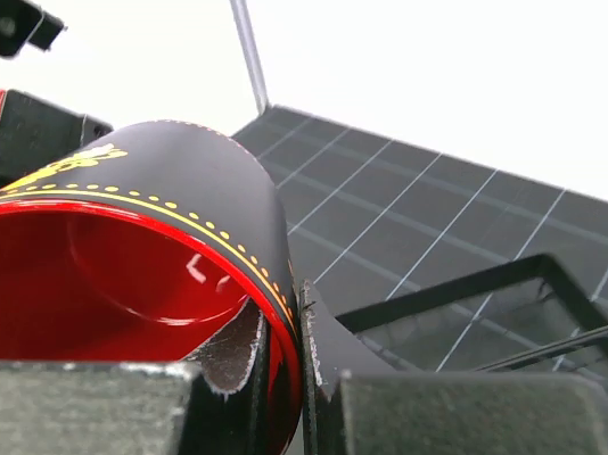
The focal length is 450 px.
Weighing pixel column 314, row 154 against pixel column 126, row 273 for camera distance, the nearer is pixel column 126, row 273.
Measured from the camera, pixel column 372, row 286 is 63.6 cm away.
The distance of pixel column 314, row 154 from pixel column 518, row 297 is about 47.2 cm.
